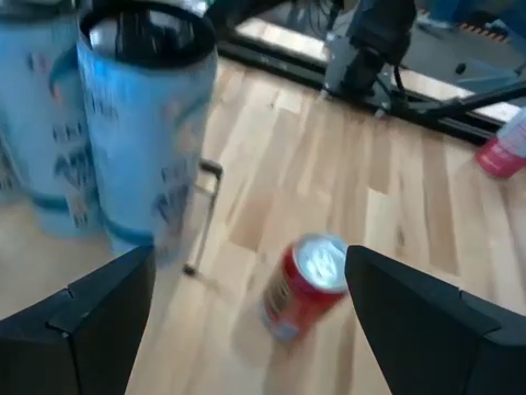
Is this statement false or true: the blue-label can seen at 148,94 is not to the right of the red can seen at 306,286?
A) false
B) true
=> B
Relative to the red can seen at 306,286, does the tall silver printed beverage can seen at 16,40 belong to the background or the foreground of the shot?
A) the background
B) the foreground
=> B
To help a person at the camera spot the tall silver printed beverage can seen at 16,40, should I tell them it's left or right of the red can seen at 306,286?
A) right
B) left
=> B
Which of the blue-label can seen at 148,94 or the tall silver printed beverage can seen at 16,40 does not have the other one to its left, from the camera's view?
A) the tall silver printed beverage can
B) the blue-label can
=> A
